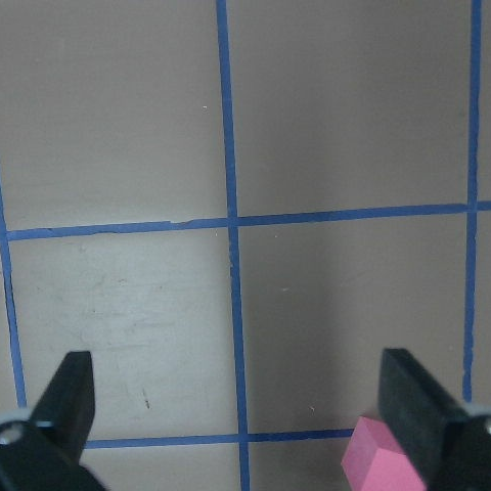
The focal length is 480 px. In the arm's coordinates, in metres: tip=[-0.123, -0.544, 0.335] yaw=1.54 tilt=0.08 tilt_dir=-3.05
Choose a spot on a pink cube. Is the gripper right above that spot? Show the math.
Pink cube: at (375, 464)
Going straight down, the gripper lands at: (224, 241)
Offset right in the picture ≈ 0.141 m
Offset up in the picture ≈ -0.207 m
Picture right, in the arm's axes = (cos(yaw), sin(yaw)) = (cos(1.54), sin(1.54)) = (0.031, 1.000)
Picture up, in the arm's axes = (-sin(yaw), cos(yaw)) = (-1.000, 0.031)
Move = offset right × picture right + offset up × picture up = 0.141 × (0.031, 1.000) + (-0.207) × (-1.000, 0.031) = (0.211, 0.135) m
New position = tip + move = (-0.123, -0.544) + (0.211, 0.135) = (0.088, -0.409) m
Length of the move = √(0.211² + 0.135²) = 0.250 m
Lined up (within 0.02 m)? 0.250 ≥ 0.02, so no
